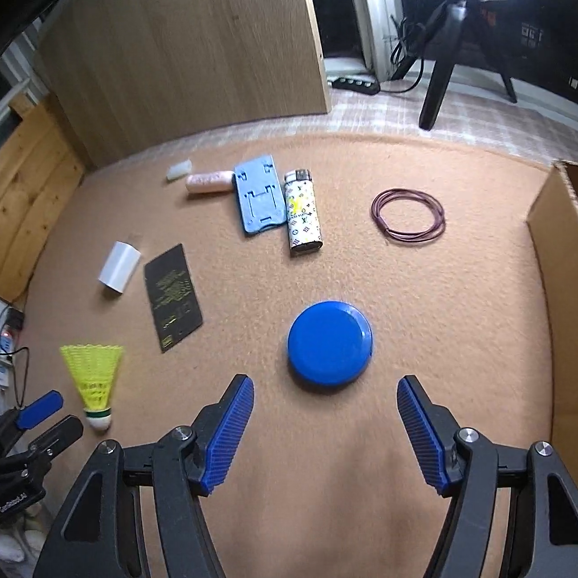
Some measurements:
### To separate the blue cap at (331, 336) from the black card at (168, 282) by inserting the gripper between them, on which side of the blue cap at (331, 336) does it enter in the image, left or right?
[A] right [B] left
B

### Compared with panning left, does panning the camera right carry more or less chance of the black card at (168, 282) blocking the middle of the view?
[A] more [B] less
B

